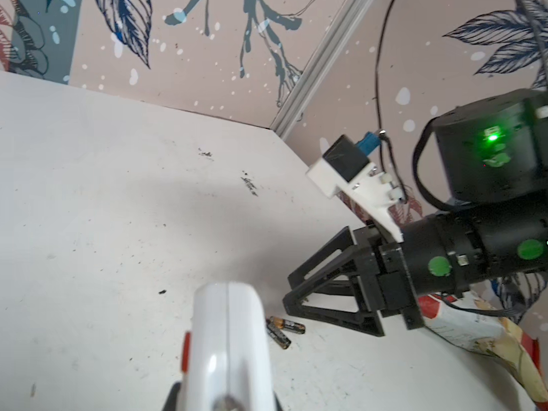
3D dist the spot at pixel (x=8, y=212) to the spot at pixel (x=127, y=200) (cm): 12
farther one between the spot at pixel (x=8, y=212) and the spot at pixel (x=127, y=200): spot at pixel (x=127, y=200)
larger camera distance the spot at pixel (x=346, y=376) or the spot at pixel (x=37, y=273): spot at pixel (x=346, y=376)
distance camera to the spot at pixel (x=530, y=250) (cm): 28
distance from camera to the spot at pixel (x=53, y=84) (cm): 46
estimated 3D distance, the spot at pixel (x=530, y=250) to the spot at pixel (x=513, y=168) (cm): 6
